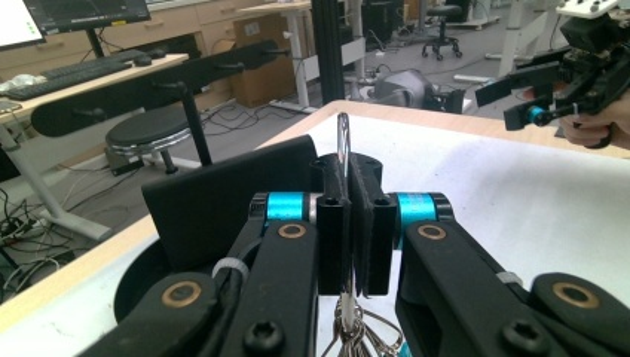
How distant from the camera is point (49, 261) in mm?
1348

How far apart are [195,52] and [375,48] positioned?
2.046 metres

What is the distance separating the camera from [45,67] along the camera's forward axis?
1840mm

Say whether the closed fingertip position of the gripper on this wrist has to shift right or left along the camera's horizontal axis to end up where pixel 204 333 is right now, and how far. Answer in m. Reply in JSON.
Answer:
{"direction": "left", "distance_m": 0.028}

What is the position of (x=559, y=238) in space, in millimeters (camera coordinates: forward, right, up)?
(317, 242, -60)

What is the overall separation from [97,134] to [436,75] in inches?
98.64

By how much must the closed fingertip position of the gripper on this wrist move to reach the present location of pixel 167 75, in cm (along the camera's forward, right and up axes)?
(17.2, -14.1, 9.9)

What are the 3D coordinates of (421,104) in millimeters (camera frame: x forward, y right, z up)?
(1955, 643, 446)

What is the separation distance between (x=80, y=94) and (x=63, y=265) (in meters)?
1.458

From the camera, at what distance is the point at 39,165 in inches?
57.33

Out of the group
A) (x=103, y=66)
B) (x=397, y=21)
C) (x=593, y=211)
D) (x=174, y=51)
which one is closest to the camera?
(x=593, y=211)

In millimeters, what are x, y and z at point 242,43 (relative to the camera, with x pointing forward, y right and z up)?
(2418, -544, 1010)

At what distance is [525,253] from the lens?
1.004 ft

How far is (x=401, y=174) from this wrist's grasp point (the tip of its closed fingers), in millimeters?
352

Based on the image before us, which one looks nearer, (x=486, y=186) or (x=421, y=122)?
(x=486, y=186)

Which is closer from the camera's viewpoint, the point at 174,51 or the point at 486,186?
the point at 486,186

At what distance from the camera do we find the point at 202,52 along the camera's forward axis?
102.56 inches

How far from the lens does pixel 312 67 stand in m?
2.244

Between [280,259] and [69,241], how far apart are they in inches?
71.00

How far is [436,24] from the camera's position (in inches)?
147.96

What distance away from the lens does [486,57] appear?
2.991m

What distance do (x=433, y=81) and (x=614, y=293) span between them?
2636 millimetres

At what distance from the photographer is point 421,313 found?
7.5cm

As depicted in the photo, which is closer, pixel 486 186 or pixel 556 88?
pixel 556 88

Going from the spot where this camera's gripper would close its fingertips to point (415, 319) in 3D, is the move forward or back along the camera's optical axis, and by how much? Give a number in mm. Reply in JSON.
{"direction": "back", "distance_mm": 39}

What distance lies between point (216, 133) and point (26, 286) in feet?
4.541

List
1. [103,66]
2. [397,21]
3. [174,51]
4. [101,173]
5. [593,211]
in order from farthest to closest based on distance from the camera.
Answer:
[397,21], [174,51], [101,173], [103,66], [593,211]
